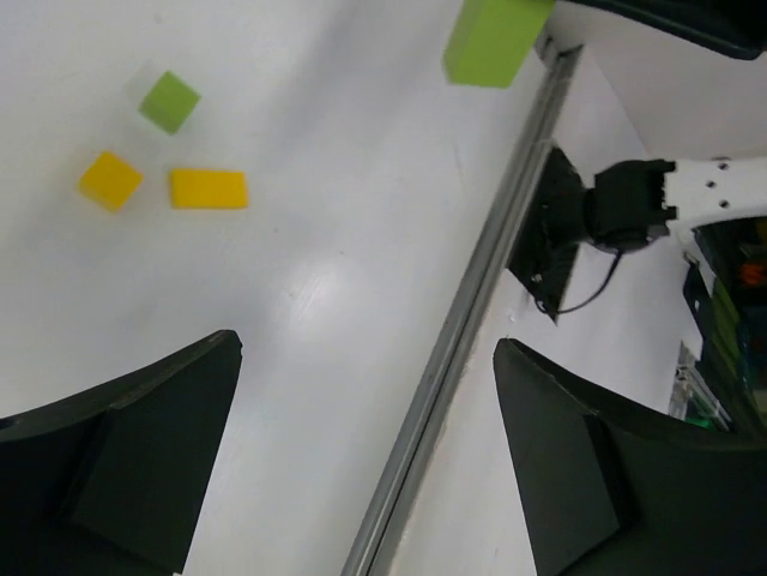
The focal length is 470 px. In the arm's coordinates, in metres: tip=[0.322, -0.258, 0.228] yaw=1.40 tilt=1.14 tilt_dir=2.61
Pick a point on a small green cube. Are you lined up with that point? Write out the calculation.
Small green cube: pixel (171, 101)
Where the gripper would land if lowered vertically: (181, 349)
Offset right in the image ~ -0.025 m
Offset up in the image ~ 0.155 m
Image right, in the arm's axes = (cos(yaw), sin(yaw)) = (cos(1.40), sin(1.40)) = (0.170, 0.985)
Image up, in the arm's axes = (-sin(yaw), cos(yaw)) = (-0.985, 0.170)
Move = offset right * image right + offset up * image up = -0.025 * (0.170, 0.985) + 0.155 * (-0.985, 0.170) = (-0.157, 0.002) m
Target = tip + move = (0.322, -0.258) + (-0.157, 0.002) = (0.165, -0.256) m
Distance to move = sqrt((-0.157)**2 + 0.002**2) = 0.157 m
Lined up (within 0.02 m)? 0.157 >= 0.02, so no
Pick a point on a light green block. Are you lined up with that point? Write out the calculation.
Light green block: pixel (494, 36)
Where the gripper would land if lowered vertically: (181, 349)
Offset right in the image ~ 0.029 m
Offset up in the image ~ 0.102 m
Image right, in the arm's axes = (cos(yaw), sin(yaw)) = (cos(1.40), sin(1.40)) = (0.170, 0.985)
Image up, in the arm's axes = (-sin(yaw), cos(yaw)) = (-0.985, 0.170)
Move = offset right * image right + offset up * image up = 0.029 * (0.170, 0.985) + 0.102 * (-0.985, 0.170) = (-0.096, 0.046) m
Target = tip + move = (0.322, -0.258) + (-0.096, 0.046) = (0.226, -0.212) m
Distance to move = sqrt((-0.096)**2 + 0.046**2) = 0.106 m
Lined up (within 0.02 m)? 0.106 >= 0.02, so no
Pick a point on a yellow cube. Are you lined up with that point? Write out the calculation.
Yellow cube: pixel (110, 180)
Where the gripper would land if lowered vertically: (181, 349)
Offset right in the image ~ -0.054 m
Offset up in the image ~ 0.096 m
Image right, in the arm's axes = (cos(yaw), sin(yaw)) = (cos(1.40), sin(1.40)) = (0.170, 0.985)
Image up, in the arm's axes = (-sin(yaw), cos(yaw)) = (-0.985, 0.170)
Move = offset right * image right + offset up * image up = -0.054 * (0.170, 0.985) + 0.096 * (-0.985, 0.170) = (-0.104, -0.037) m
Target = tip + move = (0.322, -0.258) + (-0.104, -0.037) = (0.218, -0.295) m
Distance to move = sqrt((-0.104)**2 + (-0.037)**2) = 0.110 m
Lined up (within 0.02 m)? 0.110 >= 0.02, so no
